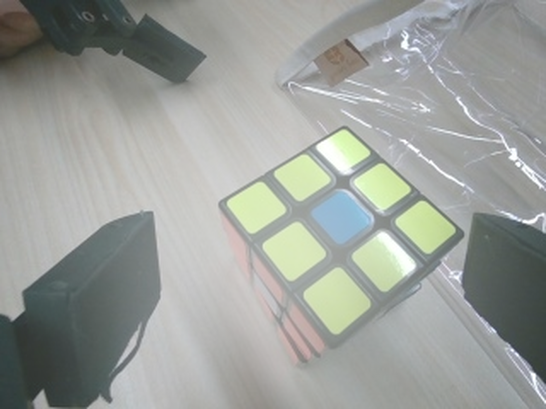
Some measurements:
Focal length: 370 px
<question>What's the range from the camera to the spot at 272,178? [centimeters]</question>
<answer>12.4</answer>
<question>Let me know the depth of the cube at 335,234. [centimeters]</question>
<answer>11.3</answer>
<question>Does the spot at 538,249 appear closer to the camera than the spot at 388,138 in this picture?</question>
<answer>yes</answer>
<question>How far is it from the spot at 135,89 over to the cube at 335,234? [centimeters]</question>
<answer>17.0</answer>
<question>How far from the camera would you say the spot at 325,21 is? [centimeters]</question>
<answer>25.8</answer>
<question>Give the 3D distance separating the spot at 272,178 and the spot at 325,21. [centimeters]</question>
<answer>18.4</answer>
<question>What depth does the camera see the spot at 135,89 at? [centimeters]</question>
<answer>22.4</answer>
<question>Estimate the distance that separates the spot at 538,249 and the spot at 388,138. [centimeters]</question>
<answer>14.1</answer>
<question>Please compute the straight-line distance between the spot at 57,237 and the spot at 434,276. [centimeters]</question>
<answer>17.5</answer>
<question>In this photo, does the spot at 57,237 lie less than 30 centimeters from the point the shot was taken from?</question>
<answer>yes</answer>
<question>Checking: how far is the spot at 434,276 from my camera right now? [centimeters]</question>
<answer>16.6</answer>
